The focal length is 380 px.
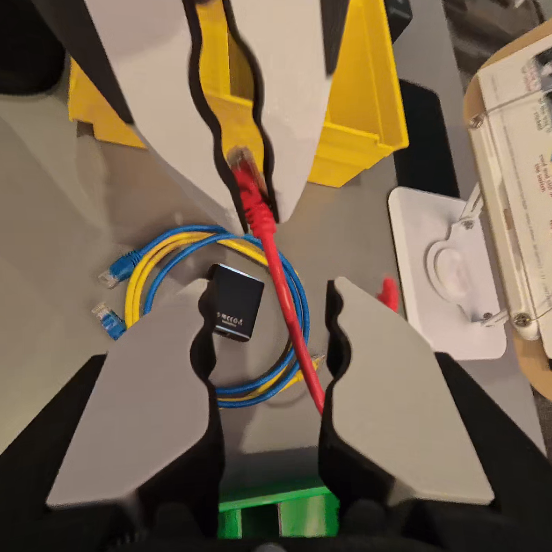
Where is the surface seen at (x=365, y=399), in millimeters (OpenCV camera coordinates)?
(19, 27, 79)

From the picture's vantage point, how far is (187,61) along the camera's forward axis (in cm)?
12.0

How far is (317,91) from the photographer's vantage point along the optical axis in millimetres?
130

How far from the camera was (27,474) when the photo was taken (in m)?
0.063

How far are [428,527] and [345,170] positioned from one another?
1.298ft

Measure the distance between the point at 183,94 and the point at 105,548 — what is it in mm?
121

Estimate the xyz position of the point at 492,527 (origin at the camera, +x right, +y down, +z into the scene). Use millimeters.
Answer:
(34, 39, 55)

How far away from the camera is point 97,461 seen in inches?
2.58

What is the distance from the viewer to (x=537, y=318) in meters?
0.305

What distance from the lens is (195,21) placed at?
0.117 meters

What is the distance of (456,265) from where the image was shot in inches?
19.30

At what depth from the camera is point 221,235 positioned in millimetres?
347

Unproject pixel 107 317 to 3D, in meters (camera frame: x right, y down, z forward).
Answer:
(-0.132, 0.035, 0.293)

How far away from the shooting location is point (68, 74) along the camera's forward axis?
0.364 m
